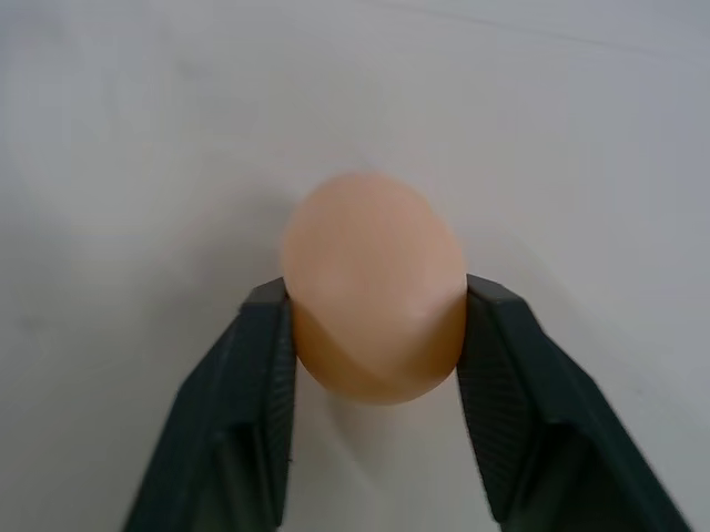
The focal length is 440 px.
The width of the loose egg is 3 centimeters.
